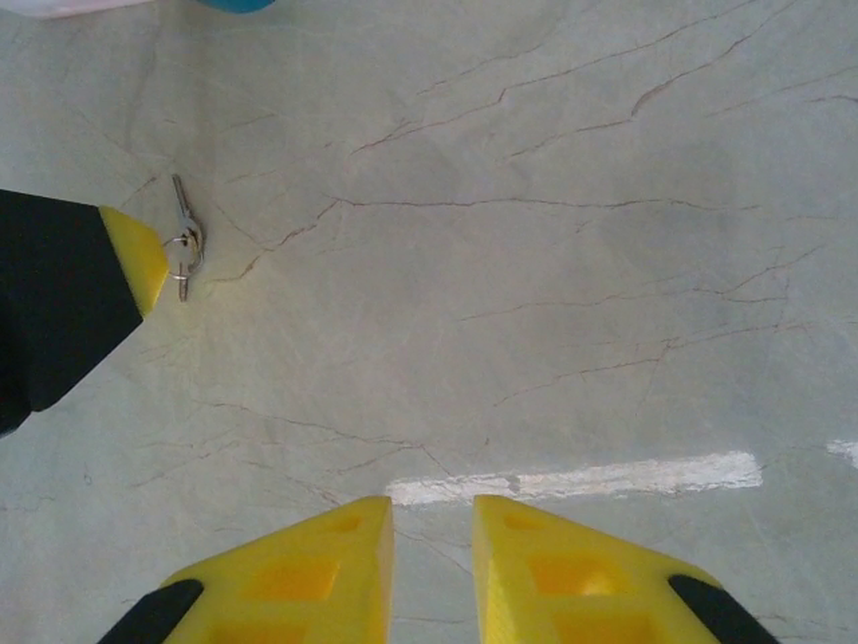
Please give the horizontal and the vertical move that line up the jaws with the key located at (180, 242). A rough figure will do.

4 in to the left, then 0 in up.

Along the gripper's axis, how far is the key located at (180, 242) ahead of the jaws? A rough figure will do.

5 in.

